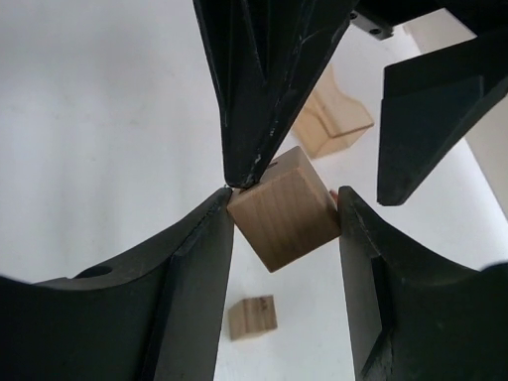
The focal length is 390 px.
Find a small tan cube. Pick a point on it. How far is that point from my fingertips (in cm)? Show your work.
Where the fingertips would meet: at (286, 196), depth ≈ 14.9 cm
Small tan cube: at (286, 216), depth ≈ 13.3 cm
Ahead = object depth − fingertip depth = 13.3 − 14.9 = -1.6 cm
Right of the fingertips ≈ 0.0 cm
Down from the fingertips ≈ 0.5 cm
Straight-line distance = √(ahead² + right² + down²) = √((-1.6)² + 0.0² + 0.5²) = 1.7 cm
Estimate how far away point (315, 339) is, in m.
0.413
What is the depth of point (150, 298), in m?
0.065
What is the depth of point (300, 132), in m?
0.541
